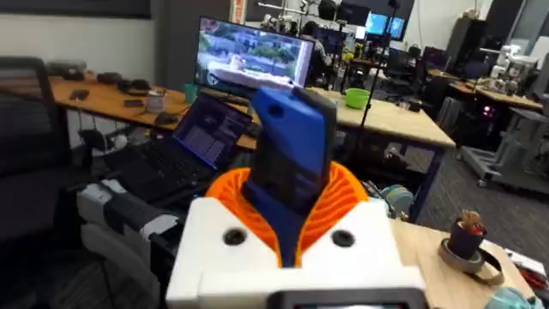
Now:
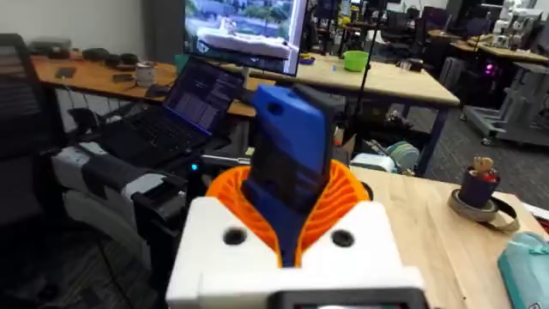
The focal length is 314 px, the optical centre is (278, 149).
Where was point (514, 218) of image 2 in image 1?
[499, 271]
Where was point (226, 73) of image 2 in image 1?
[235, 111]
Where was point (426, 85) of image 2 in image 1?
[424, 126]
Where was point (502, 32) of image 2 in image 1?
[499, 77]
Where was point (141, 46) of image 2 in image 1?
[151, 70]
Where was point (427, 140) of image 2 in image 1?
[423, 180]
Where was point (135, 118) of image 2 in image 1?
[145, 147]
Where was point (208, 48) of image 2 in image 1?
[218, 81]
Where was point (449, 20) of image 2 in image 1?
[448, 61]
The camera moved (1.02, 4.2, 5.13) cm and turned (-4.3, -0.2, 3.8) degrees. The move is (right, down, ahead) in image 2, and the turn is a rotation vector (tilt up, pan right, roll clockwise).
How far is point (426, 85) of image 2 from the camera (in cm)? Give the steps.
In image 1: (424, 126)
Lens distortion: small
Without the rotation = (424, 126) rotated by (4.3, 0.2, -3.8) degrees = (424, 92)
Shift in y = 92 - 85 = 7 px, too small to triangulate
Depth by eye ≈ 207.3 cm
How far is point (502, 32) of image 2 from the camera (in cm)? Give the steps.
In image 1: (499, 77)
Lens distortion: small
Without the rotation = (499, 77) rotated by (4.3, 0.2, -3.8) degrees = (499, 36)
Shift in y = 36 - 32 = 4 px, too small to triangulate
Depth by eye ≈ 400.3 cm
